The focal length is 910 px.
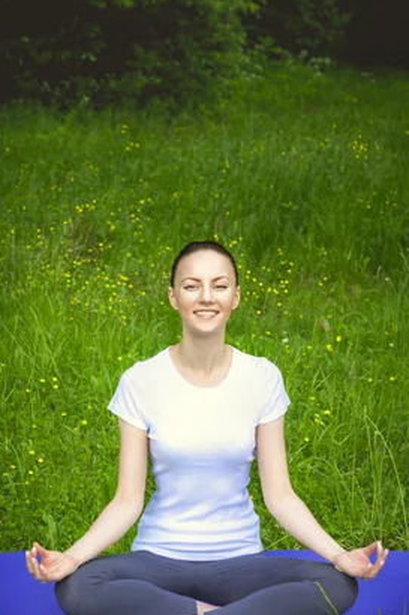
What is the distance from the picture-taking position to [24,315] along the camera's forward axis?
4.62 metres

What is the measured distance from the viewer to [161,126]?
8.87m

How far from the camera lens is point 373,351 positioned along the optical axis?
14.9 feet

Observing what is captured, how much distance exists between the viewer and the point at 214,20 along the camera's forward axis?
9793 millimetres

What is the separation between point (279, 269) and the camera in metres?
5.59

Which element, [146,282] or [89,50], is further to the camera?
[89,50]

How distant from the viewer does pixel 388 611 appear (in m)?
2.85

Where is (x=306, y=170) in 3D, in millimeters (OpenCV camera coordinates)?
(726, -975, 6561)

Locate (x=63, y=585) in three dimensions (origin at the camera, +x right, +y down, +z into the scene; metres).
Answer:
(-0.40, 0.79, 2.56)

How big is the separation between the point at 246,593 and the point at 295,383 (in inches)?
61.4

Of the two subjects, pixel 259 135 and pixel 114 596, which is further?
pixel 259 135

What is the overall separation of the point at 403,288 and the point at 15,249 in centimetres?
227

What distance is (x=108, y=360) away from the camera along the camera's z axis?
428cm

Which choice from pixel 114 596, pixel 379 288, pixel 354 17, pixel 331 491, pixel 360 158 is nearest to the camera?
pixel 114 596

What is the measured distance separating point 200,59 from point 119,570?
8151 mm

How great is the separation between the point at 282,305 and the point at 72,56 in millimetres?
6004

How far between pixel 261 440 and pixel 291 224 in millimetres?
3220

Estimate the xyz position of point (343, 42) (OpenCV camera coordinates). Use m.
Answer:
(2.30, -4.37, 15.33)

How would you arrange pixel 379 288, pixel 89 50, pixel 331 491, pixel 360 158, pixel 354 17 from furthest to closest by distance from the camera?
pixel 354 17
pixel 89 50
pixel 360 158
pixel 379 288
pixel 331 491

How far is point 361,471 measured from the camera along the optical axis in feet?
12.1

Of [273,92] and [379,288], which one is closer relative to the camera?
[379,288]

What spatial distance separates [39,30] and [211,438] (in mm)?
8215

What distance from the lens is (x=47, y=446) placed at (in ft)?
12.4
